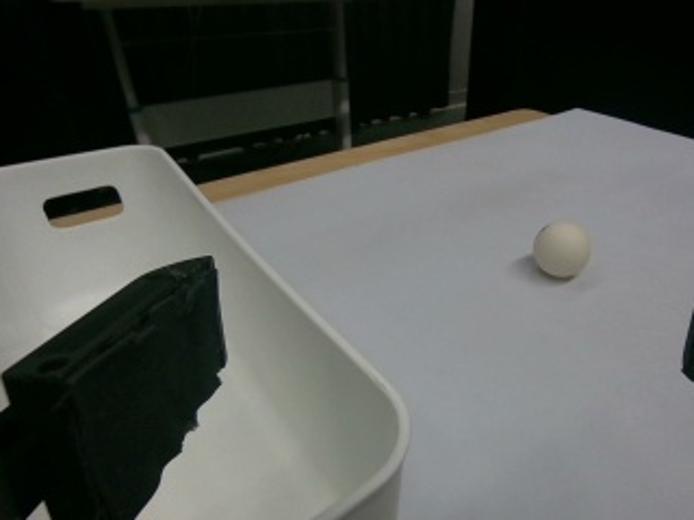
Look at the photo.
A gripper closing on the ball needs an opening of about four centimetres.
